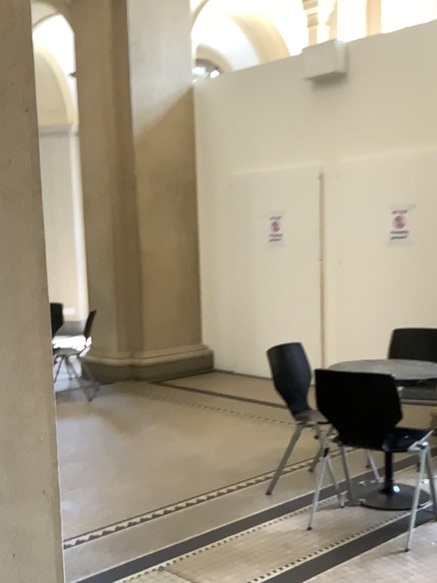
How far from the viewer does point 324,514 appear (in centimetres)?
398

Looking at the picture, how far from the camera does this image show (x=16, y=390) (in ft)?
6.07

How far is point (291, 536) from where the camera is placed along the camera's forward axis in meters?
3.70

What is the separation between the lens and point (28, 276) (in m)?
1.83

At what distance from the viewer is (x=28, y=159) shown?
182 cm

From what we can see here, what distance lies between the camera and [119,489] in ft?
14.6

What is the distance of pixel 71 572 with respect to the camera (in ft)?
10.9
